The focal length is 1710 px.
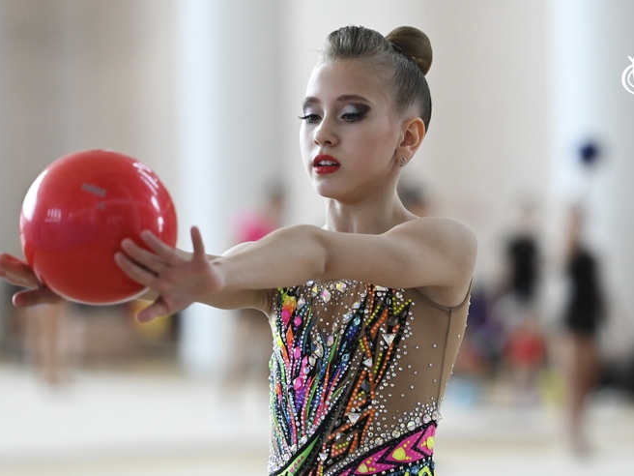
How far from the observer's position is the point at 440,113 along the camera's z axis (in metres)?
22.6

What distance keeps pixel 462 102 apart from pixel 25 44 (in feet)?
27.9

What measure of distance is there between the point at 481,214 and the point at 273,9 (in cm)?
494

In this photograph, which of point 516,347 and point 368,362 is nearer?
point 368,362

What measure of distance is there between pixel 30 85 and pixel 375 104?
25555mm

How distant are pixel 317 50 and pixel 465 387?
12204 millimetres

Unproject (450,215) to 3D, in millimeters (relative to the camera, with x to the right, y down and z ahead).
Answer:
(1772, -301, 22685)

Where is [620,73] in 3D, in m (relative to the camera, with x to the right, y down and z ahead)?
(2.85, -1.54, 16.03)

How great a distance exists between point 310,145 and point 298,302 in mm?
313

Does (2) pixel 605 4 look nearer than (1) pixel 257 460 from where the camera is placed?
No

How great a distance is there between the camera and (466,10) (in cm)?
2299

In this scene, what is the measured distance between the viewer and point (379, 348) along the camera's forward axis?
3.27 meters

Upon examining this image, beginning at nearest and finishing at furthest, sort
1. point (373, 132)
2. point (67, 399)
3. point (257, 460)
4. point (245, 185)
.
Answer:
point (373, 132), point (257, 460), point (67, 399), point (245, 185)

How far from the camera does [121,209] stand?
271 centimetres

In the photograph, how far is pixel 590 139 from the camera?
1403 cm

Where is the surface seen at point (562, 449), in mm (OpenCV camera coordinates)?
(1703, 1462, 11857)

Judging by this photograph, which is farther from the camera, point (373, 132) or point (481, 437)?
point (481, 437)

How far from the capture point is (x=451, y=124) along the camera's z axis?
22887mm

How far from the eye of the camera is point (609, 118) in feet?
53.4

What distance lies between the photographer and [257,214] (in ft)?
47.7

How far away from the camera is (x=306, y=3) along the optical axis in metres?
23.1

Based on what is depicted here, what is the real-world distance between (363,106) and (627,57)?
13165 mm

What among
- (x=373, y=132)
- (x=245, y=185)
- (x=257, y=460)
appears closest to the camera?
(x=373, y=132)
